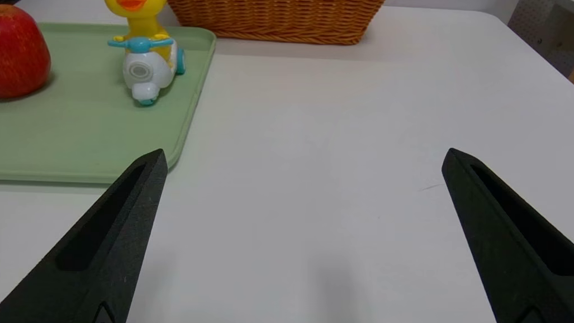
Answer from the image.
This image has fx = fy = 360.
Q1. The surface at (28, 240) nearer to the lens than the orange basket at (281, 6)? (Y/N)
A1. Y

Q2. The surface at (458, 307) nearer to the lens than the yellow duck toy at (143, 40)? (Y/N)
A2. Y

Q3. The surface at (321, 183) nearer to the lens than the surface at (504, 252)? (Y/N)
A3. N

Q4. The surface at (114, 242) nearer to the lens than the surface at (37, 58)? (Y/N)
A4. Y

